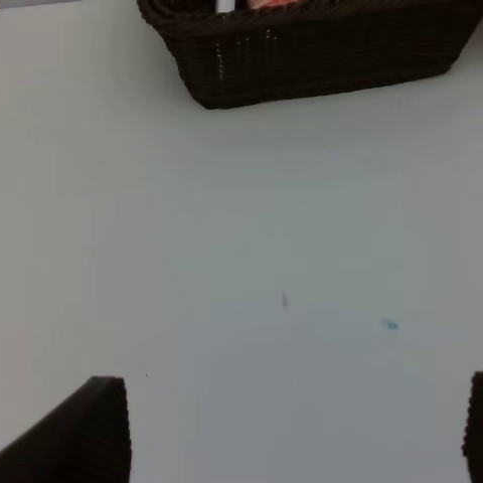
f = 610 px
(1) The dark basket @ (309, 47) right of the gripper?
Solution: Yes
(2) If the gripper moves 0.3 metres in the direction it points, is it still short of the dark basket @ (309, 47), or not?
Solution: Yes
